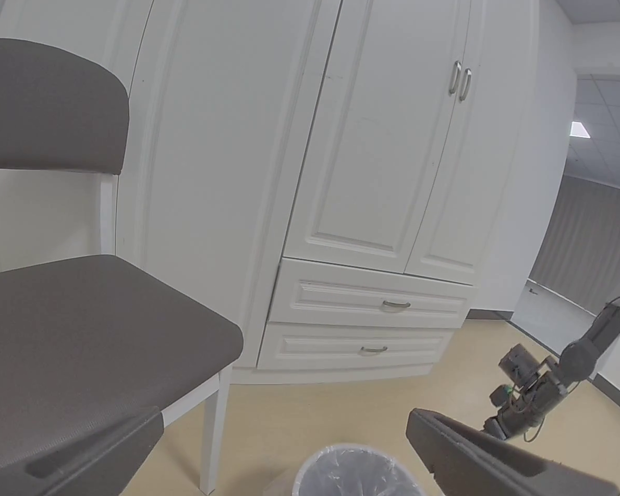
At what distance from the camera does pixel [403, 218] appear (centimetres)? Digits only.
76.8
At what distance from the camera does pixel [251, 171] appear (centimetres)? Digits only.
59.0
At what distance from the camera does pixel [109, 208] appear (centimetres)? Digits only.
45.4
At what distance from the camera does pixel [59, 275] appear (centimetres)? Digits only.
31.5
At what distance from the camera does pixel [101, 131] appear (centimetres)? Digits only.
38.5
